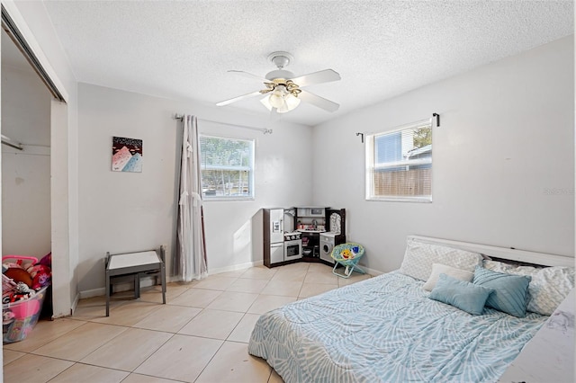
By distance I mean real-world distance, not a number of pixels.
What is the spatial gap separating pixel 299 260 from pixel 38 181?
371 cm

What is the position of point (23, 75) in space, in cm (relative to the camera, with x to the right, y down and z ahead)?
(-293, -128, 278)

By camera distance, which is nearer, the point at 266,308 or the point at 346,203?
the point at 266,308

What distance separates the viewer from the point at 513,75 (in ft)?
7.88

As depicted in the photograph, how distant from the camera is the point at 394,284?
256 cm

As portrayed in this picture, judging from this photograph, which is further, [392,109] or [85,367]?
[392,109]

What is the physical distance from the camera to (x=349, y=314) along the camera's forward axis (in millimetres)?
1927

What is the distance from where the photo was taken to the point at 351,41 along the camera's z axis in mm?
2191

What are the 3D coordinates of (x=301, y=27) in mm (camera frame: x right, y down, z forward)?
(111, -1313, 2006)

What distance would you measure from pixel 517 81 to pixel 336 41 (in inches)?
70.2

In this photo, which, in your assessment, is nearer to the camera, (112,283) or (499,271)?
(499,271)

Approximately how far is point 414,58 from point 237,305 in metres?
3.18

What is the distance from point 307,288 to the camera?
3.29 m

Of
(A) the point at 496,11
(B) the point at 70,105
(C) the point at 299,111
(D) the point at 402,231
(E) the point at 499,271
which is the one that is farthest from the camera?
(C) the point at 299,111

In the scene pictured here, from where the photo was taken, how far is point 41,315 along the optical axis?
254 cm

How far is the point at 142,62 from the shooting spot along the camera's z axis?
255 centimetres

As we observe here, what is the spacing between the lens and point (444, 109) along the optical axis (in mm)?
2926

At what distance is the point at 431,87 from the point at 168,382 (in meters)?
3.85

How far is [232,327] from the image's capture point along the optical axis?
2379 millimetres

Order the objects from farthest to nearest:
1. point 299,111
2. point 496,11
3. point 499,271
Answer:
point 299,111, point 499,271, point 496,11

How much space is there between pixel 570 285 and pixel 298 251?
3259mm

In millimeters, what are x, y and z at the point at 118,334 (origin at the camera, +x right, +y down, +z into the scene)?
(-1532, 1288, 2266)

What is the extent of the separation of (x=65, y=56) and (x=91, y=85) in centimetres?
66
